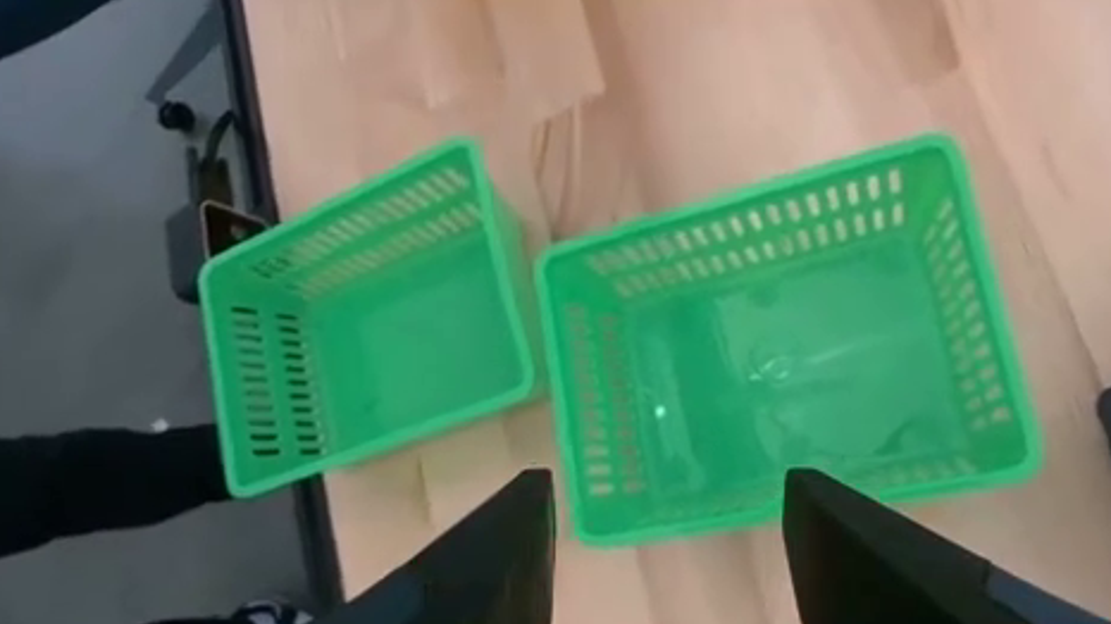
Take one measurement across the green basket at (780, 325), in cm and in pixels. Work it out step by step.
Physical size ≈ 15.0 cm
Opposite edges: (556, 412), (1000, 301)
Size in the image = √((1000 − 556)² + (412 − 301)²) = 458 px
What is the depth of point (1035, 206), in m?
0.29
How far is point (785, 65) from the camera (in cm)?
32.8
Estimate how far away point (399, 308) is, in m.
0.38
